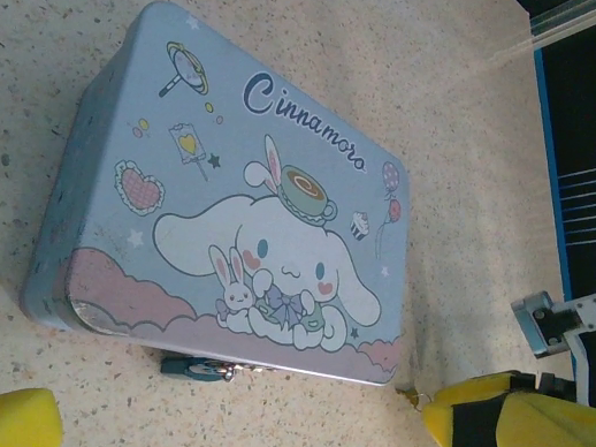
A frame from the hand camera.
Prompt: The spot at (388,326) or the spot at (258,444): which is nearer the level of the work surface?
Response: spot at (258,444)

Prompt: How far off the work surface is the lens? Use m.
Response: 0.217

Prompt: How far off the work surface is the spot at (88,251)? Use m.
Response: 0.075

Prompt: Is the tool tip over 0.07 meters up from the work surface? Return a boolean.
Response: true

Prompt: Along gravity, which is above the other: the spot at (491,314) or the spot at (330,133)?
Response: spot at (330,133)

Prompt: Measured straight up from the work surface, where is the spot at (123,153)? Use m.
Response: 0.075

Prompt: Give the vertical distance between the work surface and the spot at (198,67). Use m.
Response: 0.075

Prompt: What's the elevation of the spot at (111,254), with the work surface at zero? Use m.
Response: 0.075

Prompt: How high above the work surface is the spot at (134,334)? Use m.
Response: 0.075

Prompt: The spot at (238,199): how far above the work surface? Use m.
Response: 0.075

